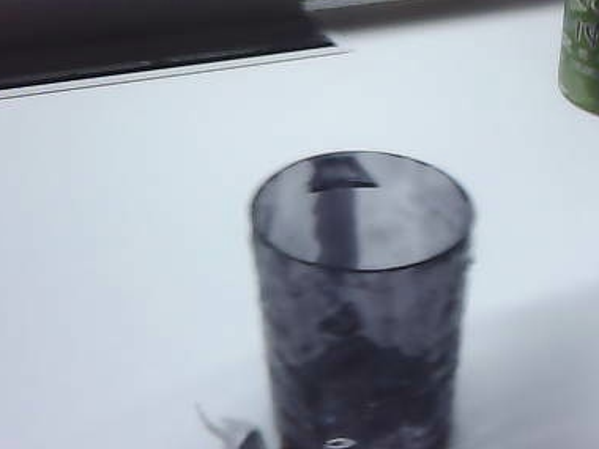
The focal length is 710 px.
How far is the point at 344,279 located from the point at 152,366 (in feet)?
0.45

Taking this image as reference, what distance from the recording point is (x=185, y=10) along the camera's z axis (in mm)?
652

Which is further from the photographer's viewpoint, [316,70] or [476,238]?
[316,70]

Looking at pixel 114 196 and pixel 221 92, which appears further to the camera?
pixel 221 92

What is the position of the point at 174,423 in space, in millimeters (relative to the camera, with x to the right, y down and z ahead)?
(-49, 78, 294)

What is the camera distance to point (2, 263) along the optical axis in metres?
0.39

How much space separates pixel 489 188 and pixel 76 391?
25.5 cm

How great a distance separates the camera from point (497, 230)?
39.1 centimetres

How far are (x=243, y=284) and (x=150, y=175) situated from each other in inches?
5.01

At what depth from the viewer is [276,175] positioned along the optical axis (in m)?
0.26

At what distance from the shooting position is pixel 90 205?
428mm

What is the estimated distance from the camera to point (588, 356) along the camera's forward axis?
1.024 ft

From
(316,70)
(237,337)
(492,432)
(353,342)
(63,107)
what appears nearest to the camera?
(353,342)

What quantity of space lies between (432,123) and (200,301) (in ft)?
0.76

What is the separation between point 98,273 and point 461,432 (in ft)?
0.65

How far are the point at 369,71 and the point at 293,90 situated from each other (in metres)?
0.07

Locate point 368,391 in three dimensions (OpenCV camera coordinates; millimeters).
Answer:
(23, 55, 242)

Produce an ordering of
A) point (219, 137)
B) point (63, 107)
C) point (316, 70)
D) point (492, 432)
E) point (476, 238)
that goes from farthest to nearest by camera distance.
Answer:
point (316, 70) > point (63, 107) > point (219, 137) > point (476, 238) > point (492, 432)

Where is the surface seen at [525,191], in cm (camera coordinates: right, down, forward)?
(13.6, -2.0, 42.4)

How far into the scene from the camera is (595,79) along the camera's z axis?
291mm

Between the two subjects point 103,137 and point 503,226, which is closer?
point 503,226

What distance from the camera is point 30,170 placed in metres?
0.46

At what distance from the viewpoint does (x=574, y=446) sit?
0.904ft
